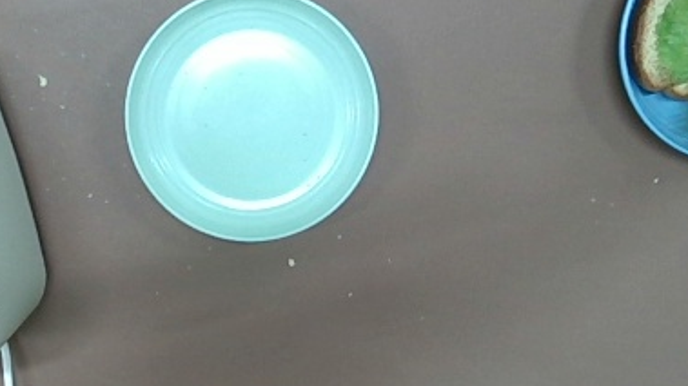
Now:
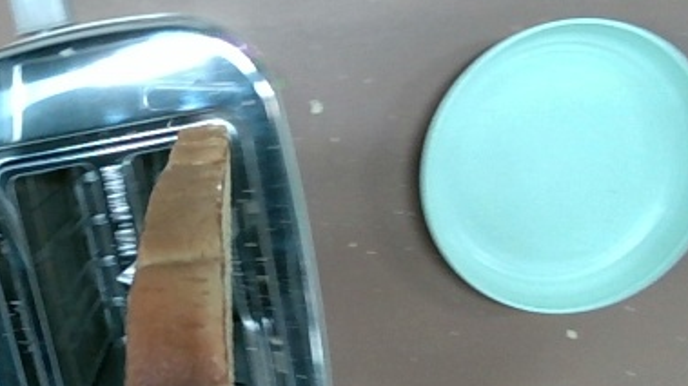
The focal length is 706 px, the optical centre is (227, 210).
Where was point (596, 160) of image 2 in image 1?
[283, 109]
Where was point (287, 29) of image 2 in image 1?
[11, 18]
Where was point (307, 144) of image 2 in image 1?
[40, 112]
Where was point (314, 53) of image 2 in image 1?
[36, 36]
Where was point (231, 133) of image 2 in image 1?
out of view
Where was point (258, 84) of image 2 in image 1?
out of view
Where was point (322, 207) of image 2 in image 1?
[59, 165]
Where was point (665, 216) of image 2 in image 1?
[348, 153]
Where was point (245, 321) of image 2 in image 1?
out of view
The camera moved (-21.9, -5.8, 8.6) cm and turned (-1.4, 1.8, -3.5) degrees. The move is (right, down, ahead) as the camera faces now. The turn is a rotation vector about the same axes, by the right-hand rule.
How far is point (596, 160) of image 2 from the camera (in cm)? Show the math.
Match in image 1: (283, 109)
Lens distortion: small
With the camera's turn undone = (283, 109) rotated by (1.4, -1.8, 3.5) degrees = (268, 95)
Shift in x = 268 - 596 = -328 px
Pixels from centre = 268 - 227 = 41 px
Depth = (focal length * move right - pixels from centre * move ahead) / shift = (706 * (-21.9) - 41 * 8.6) / (-328) = (-15461.4 - 352.6) / (-328) = -15814 / (-328) = 48.2 cm
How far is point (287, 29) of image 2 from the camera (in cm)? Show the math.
Match in image 1: (11, 18)
Lens distortion: small
With the camera's turn undone = (11, 18) rotated by (1.4, -1.8, 3.5) degrees = (-2, -16)
Shift in x = -2 - 287 = -289 px
Pixels from centre = -2 - 227 = -229 px
Depth = (focal length * move right - pixels from centre * move ahead) / shift = (706 * (-21.9) - (-229) * 8.6) / (-289) = (-15461.4 - (-1969.4)) / (-289) = -13492 / (-289) = 46.7 cm
